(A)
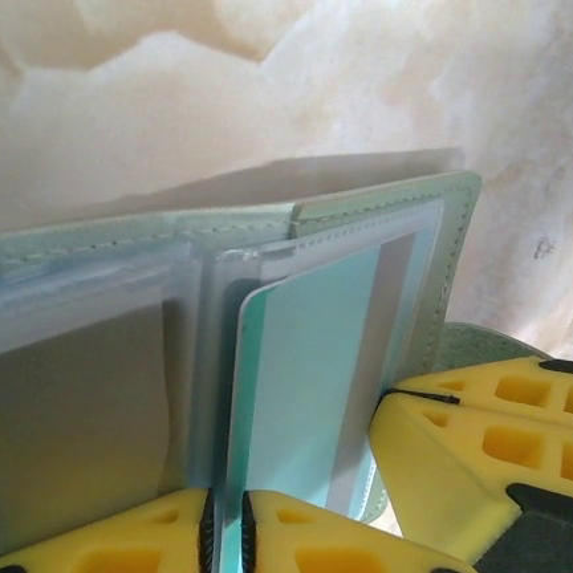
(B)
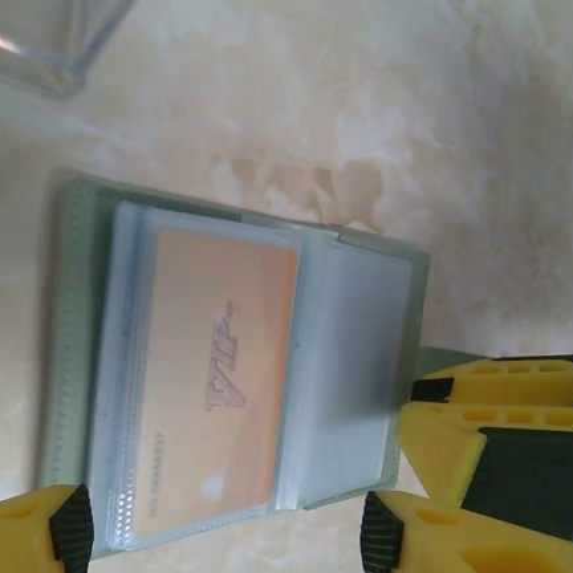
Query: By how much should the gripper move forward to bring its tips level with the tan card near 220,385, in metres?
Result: approx. 0.065 m
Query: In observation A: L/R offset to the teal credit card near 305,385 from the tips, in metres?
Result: right 0.015 m
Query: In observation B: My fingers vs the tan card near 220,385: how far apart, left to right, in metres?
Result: left 0.002 m
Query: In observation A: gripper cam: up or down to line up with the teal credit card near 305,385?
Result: up
